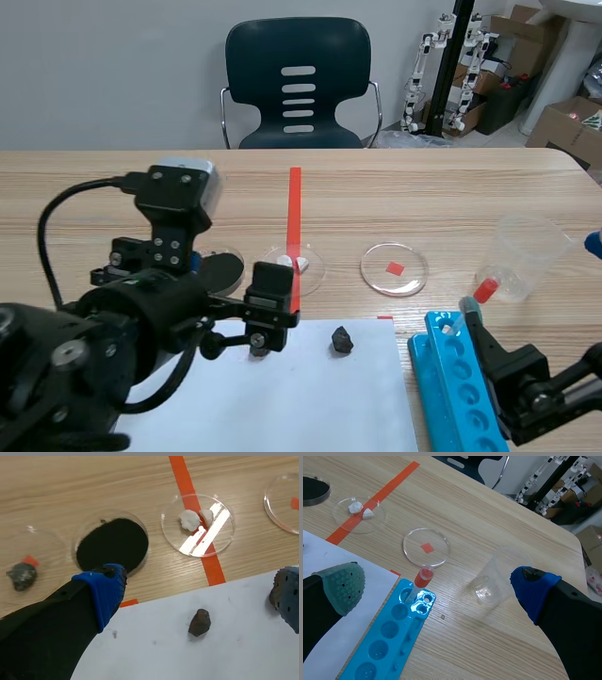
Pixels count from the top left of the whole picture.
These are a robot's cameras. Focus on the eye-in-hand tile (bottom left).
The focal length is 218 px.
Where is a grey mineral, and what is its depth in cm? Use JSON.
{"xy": [22, 573], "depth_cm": 21.7}
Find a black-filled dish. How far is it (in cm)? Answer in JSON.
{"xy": [112, 543], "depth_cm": 24.1}
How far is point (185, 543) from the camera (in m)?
0.247
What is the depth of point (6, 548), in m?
0.240
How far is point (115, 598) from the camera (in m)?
0.109
